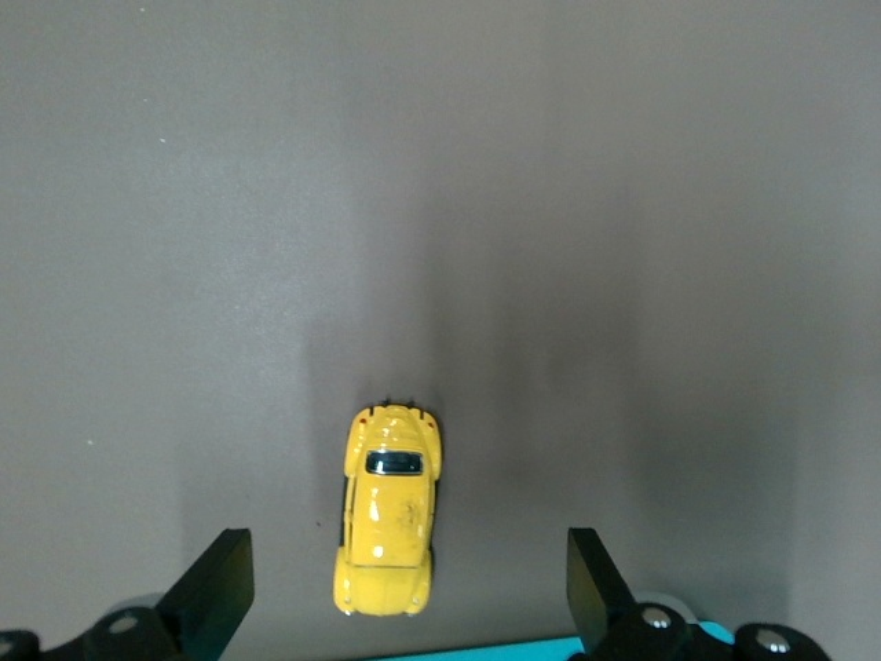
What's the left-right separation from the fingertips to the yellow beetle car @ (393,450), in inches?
0.5 in left or so.
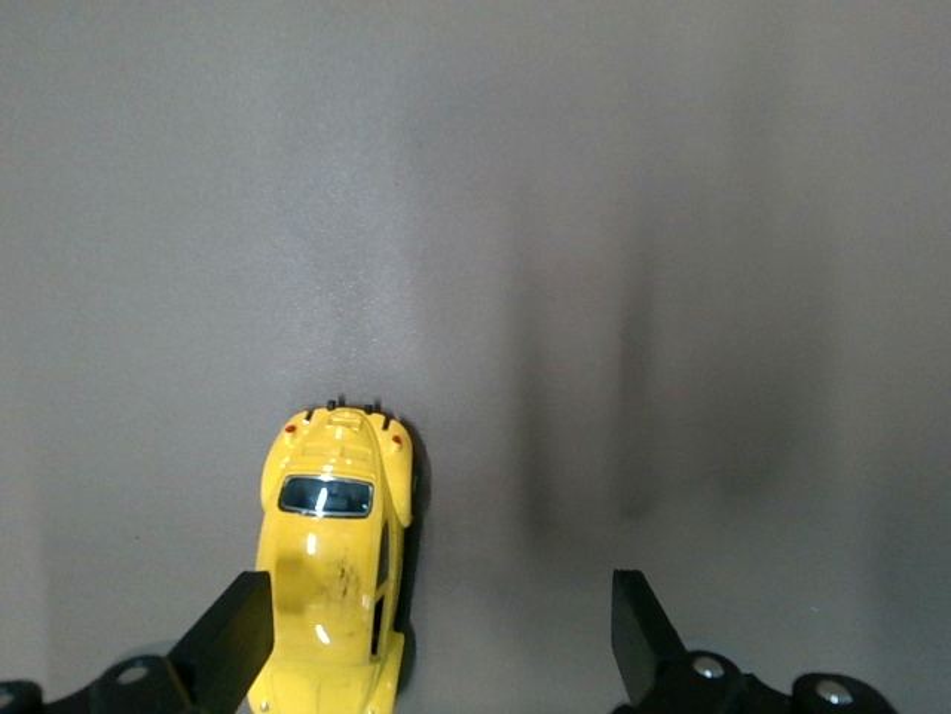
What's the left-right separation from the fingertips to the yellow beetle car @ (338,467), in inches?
1.2 in left or so.
